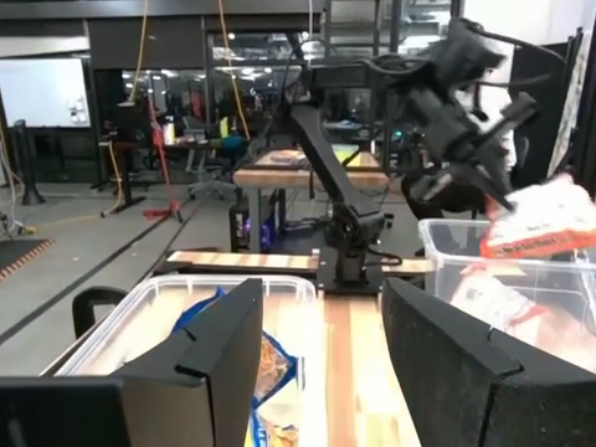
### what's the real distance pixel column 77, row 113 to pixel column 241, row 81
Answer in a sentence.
Pixel column 77, row 113 and pixel column 241, row 81 sit about 203 centimetres from each other.

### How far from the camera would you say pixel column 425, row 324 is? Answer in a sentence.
In this image, the depth of pixel column 425, row 324 is roughly 8 centimetres.

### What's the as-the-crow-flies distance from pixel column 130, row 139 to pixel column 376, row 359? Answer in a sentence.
Pixel column 376, row 359 lies at a distance from pixel column 130, row 139 of about 473 centimetres.

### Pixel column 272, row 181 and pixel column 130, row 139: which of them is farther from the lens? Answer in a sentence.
Between pixel column 130, row 139 and pixel column 272, row 181, the one that lies farther from the camera is pixel column 130, row 139.

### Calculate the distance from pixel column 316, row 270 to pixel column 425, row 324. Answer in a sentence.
As the crow flies, pixel column 316, row 270 to pixel column 425, row 324 is 77 centimetres.

